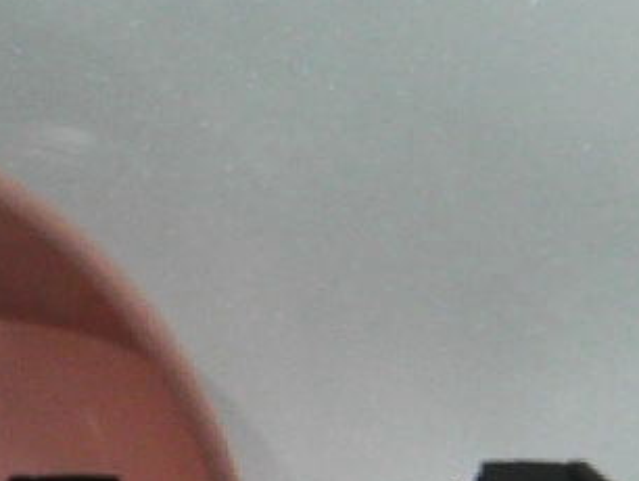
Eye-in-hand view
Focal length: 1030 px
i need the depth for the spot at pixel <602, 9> 0.183 metres.
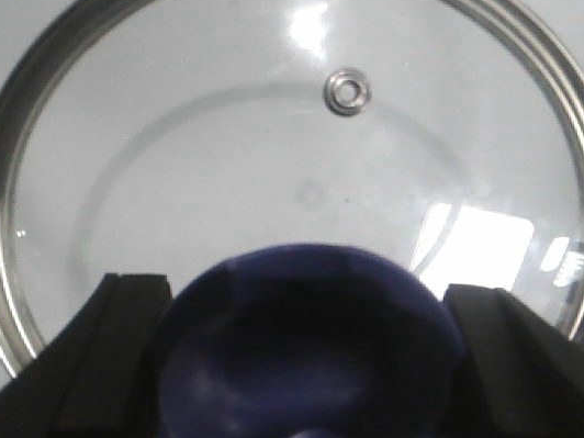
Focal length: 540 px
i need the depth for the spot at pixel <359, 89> 0.191 metres.
